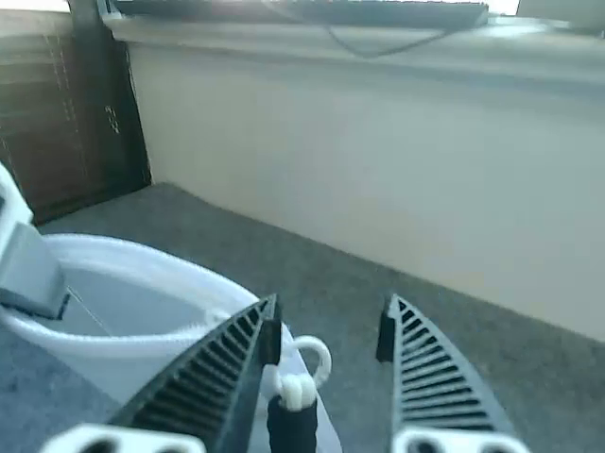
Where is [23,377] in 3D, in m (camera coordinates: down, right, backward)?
(0.131, -0.253, -0.370)

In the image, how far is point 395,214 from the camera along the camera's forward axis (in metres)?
0.492

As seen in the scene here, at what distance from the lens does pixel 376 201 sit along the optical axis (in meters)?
0.499

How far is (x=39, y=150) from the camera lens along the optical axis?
605 millimetres

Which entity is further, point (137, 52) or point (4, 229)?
point (137, 52)

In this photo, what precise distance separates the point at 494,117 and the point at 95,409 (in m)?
0.421

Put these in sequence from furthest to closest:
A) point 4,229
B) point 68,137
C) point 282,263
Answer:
point 68,137 → point 282,263 → point 4,229

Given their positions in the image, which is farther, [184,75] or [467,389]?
[184,75]

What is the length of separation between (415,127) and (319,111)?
11.7 cm

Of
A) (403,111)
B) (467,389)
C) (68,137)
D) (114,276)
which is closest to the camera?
(467,389)

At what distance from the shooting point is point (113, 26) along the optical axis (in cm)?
60.4

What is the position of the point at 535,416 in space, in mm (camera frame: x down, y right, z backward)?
(150, 175, -338)

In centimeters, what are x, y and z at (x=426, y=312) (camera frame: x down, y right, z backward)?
(9.0, 11.8, -44.7)

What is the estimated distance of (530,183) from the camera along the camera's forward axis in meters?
0.396

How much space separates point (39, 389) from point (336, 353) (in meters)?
0.256

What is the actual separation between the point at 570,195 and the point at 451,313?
16.0cm

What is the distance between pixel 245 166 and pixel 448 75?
309mm

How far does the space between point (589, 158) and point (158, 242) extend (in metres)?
0.494

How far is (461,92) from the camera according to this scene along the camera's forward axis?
39.3cm

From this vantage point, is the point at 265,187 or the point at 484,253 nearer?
the point at 484,253

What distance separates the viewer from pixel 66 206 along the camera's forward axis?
2.148 ft

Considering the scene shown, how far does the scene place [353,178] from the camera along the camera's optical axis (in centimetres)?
50.5

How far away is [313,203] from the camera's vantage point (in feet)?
1.827
